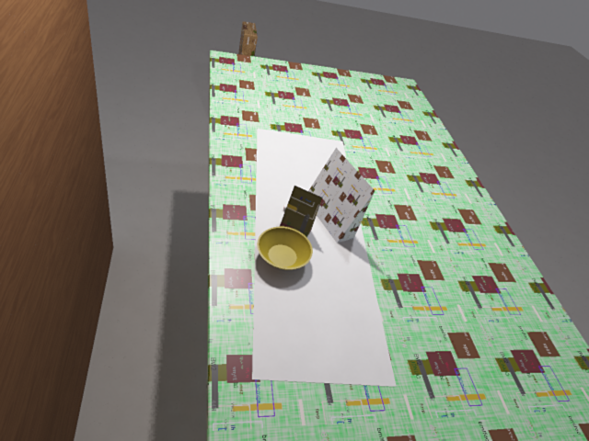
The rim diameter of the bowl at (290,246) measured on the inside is 95 mm.
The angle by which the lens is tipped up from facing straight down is 47 deg.
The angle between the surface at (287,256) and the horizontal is 0 deg.
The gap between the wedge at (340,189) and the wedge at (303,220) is 32 mm.
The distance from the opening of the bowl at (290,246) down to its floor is 24 mm.
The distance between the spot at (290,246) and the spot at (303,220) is 59 mm.
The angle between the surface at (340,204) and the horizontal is 71 deg.
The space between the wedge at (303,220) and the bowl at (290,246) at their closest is 27 mm.
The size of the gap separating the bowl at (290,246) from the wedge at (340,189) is 77 mm.
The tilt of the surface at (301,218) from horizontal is 72 deg.
